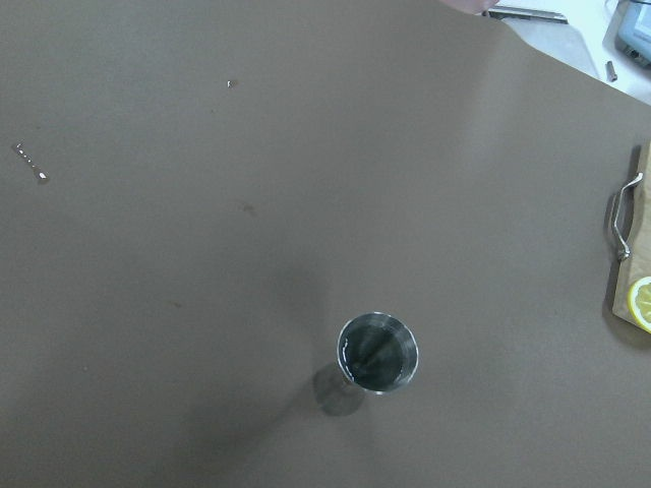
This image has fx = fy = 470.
Q: Depth of point <541, 137> from the viewer? Roughly is fine. Answer in a sentence.
A: From the viewpoint of this photo, point <541, 137> is 53 centimeters away.
Q: Camera distance of point <257, 179>? Roughly is fine. Answer in a sentence.
A: The distance between the lens and point <257, 179> is 44 centimeters.
Q: How far from point <5, 261> is point <463, 113>? Roughly is fine. Answer in a sentence.
A: Point <463, 113> and point <5, 261> sit about 46 centimeters from each other.
Q: Point <463, 113> — depth? Roughly is fine. Answer in a sentence.
A: The range from the camera to point <463, 113> is 53 centimeters.
Q: How far back from the lens is point <477, 389>? Roughly is fine. Answer in a sentence.
A: Point <477, 389> sits 39 centimeters from the camera.
Q: How far from the camera would you say point <5, 261> is? Roughly is fine. Answer in a sentence.
A: Relative to the camera, point <5, 261> sits at a depth of 37 centimeters.
Q: Let me check the distance from point <257, 179> to point <477, 389>. Roughly is fine. Answer in a sentence.
A: Point <257, 179> and point <477, 389> sit about 27 centimeters from each other.
